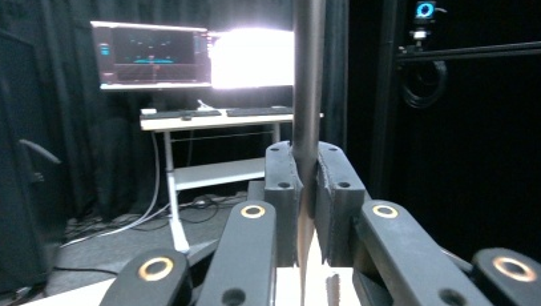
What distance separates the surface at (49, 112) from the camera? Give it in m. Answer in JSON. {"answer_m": 1.65}
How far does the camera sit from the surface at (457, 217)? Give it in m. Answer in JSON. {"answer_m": 1.22}
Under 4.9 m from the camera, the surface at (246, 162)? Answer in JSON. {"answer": true}
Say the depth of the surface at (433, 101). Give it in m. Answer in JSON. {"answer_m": 1.30}
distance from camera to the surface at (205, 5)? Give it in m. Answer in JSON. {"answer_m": 1.88}
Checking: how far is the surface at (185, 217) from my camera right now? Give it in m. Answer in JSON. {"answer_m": 1.96}
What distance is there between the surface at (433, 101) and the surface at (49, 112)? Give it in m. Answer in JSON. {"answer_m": 2.03}
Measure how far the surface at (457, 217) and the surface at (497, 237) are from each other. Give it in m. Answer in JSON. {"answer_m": 0.16}
